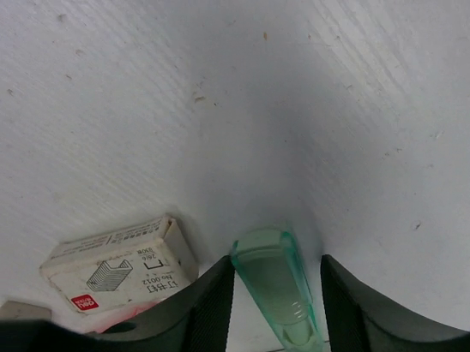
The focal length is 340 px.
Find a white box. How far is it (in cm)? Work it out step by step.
Location: (141, 263)
Edges: (54, 287), (188, 250)
Apparent size = √((188 - 54)² + (287 - 250)²) = 139 px
True size ≈ 5.4 cm
Distance = focal length · true size / apparent size = 340 · 5.4 / 139 = 13.2 cm
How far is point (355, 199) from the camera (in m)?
0.13
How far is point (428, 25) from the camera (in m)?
0.10
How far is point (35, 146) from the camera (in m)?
0.12
